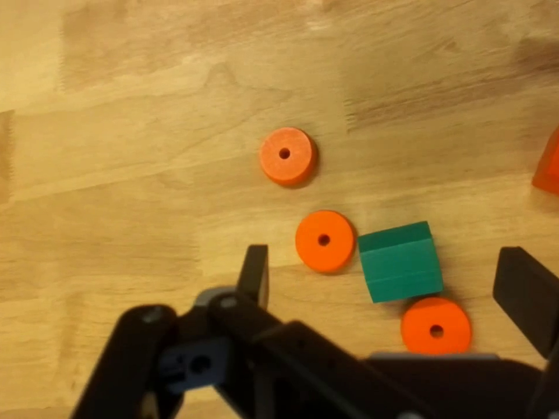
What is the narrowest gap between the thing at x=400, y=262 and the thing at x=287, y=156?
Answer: Roughly 0.055m
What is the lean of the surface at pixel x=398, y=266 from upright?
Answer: Roughly 80°
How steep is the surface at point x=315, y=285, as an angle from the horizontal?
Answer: Roughly 0°
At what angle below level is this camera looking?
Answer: Roughly 70°
